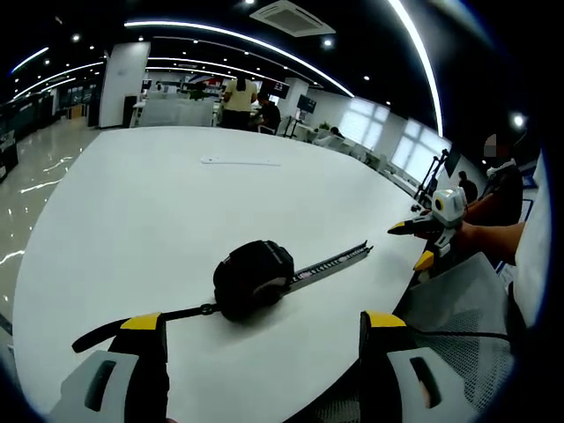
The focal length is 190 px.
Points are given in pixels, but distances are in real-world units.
The Euclidean distance from the spot at pixel (218, 78) to the spot at pixel (405, 354) measures seven hundred sixteen centimetres.
The Euclidean distance from the spot at pixel (138, 137) to the spot at pixel (184, 317) measures seventy-three centimetres.
The camera sees the spot at pixel (174, 215) at a depth of twenty-nine centimetres.
Weighing the spot at pixel (174, 163) against the spot at pixel (233, 226) for camera distance, the nearer is the spot at pixel (233, 226).
In camera coordinates, the spot at pixel (138, 137) has a depth of fifty-four centimetres.
The picture puts the spot at pixel (218, 78) at a depth of four hundred seventy-nine centimetres.
The spot at pixel (405, 354) sits seventeen centimetres from the camera.
